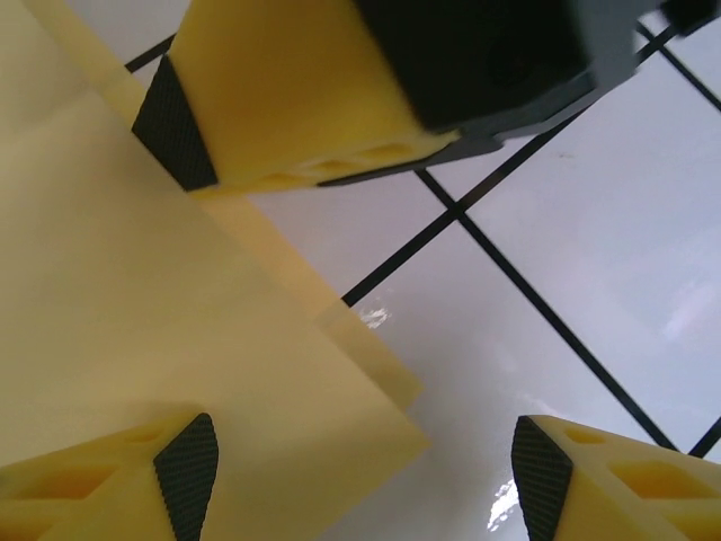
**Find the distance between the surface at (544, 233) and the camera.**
5.5 in

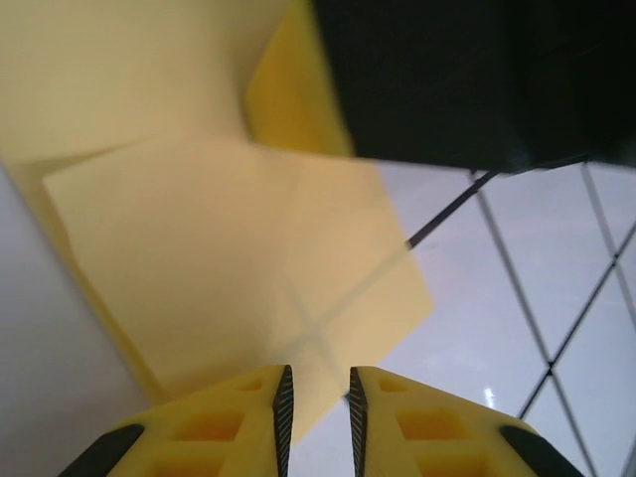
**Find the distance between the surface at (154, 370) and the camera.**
3.7 in

